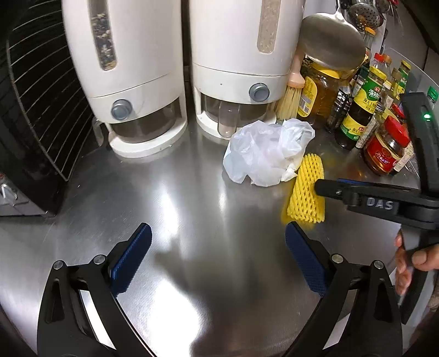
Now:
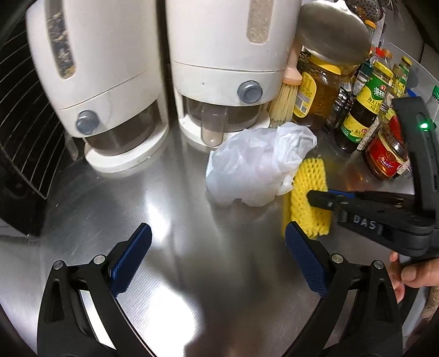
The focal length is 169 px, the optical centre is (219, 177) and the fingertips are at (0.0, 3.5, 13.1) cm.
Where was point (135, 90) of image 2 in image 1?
[165, 85]
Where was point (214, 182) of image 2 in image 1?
[229, 160]
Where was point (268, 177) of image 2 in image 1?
[274, 160]
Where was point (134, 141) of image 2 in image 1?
[156, 131]
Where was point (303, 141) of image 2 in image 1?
[304, 134]
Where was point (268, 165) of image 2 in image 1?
[274, 150]
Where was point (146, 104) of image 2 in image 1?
[171, 99]
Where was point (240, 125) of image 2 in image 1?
[251, 121]
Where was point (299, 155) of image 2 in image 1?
[300, 145]
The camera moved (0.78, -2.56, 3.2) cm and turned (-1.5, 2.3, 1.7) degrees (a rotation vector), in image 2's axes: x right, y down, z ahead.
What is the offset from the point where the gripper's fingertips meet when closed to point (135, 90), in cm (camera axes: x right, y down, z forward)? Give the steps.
In image 1: (165, 85)
Lens distortion: too large to triangulate
Depth: about 14.5 cm
Right of the camera: about -8.9 cm
Down from the camera: about -9.2 cm
Offset = (right, down, depth) - fingertips = (-8.9, -9.2, 14.5) - (0.0, 3.5, 13.1) = (-8.9, -12.7, 1.4) cm
Between the fingers? no
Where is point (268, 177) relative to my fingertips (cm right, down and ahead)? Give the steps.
In image 1: (274, 160)
Lens distortion: small
Without the rotation = (274, 160) rotated by (1.5, -2.3, -1.7) degrees = (266, 154)
Shift in y = 154 - 177 = -23 px
Pixels from centre = 154 - 177 = -23 px
Depth = (focal length * move down - pixels from centre * move ahead) / shift = (169 * (-2.56) - (-23) * 3.2) / (-23) = (-432.64 - (-73.6)) / (-23) = -359.04 / (-23) = 15.6 cm
Right of the camera = (x - centre x) * depth / focal length = (268 - 219) * 15.6 / 169 = 4.5 cm
Down from the camera = (y - centre y) * depth / focal length = (177 - 177) * 15.6 / 169 = 0.0 cm
Offset = (right, down, depth) - fingertips = (4.5, 0.0, 15.6) - (0.0, 3.5, 13.1) = (4.5, -3.5, 2.5) cm
Between the fingers? no
